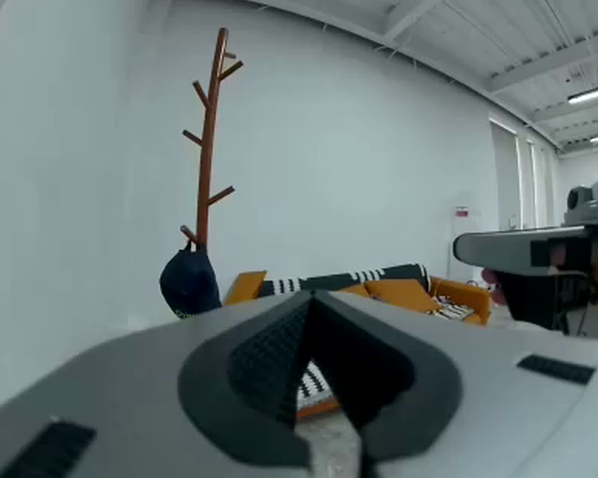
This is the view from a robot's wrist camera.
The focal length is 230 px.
Input: the stand near (207, 158) vs point (409, 247), which is further away
Output: point (409, 247)
Input: in the picture how much farther away point (182, 70) is than point (247, 329)
Use mm. Just the number.
Output: 934
Input: From where this photo was taken, how far away is point (384, 293) (mm)? Just the number.
Output: 1434
Input: Say how far point (384, 293) is from the stand near (207, 158). Use mm. Just the number.
Output: 1303
Input: what is distance of point (156, 175) to the camera
Use mm. Just the number.
Output: 1082
